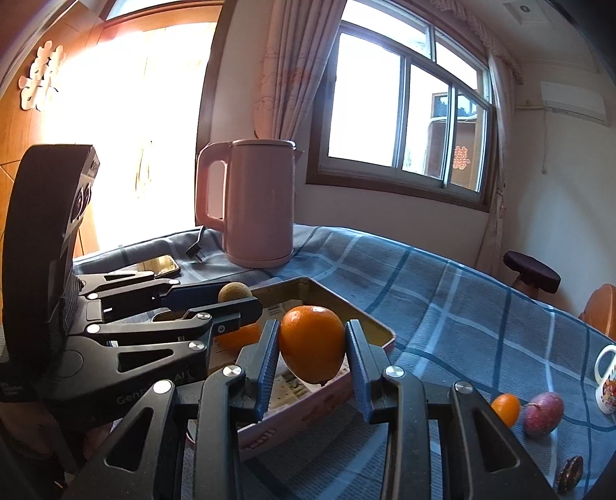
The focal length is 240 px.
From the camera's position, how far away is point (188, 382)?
8.3cm

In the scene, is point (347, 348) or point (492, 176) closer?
point (347, 348)

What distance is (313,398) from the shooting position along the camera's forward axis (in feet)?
0.47

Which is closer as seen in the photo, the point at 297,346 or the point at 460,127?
the point at 297,346

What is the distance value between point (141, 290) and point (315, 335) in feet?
0.38

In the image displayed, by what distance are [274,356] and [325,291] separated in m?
0.19

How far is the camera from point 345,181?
120.2cm

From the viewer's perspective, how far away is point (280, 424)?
13.1 centimetres

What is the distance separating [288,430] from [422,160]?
1.77 meters

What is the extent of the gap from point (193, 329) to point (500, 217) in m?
2.49

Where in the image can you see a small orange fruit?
(505,410)

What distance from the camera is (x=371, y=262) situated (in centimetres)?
40.8

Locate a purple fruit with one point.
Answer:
[543, 414]

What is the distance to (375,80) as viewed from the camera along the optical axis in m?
1.08

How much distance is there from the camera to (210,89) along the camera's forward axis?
0.78 meters

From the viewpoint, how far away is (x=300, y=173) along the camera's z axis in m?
1.11

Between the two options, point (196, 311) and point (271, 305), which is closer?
point (196, 311)

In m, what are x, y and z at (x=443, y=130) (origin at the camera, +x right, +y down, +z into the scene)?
(1.022, -1.032, 1.389)

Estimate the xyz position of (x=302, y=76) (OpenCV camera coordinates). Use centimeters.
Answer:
(-3.5, -83.1, 79.4)
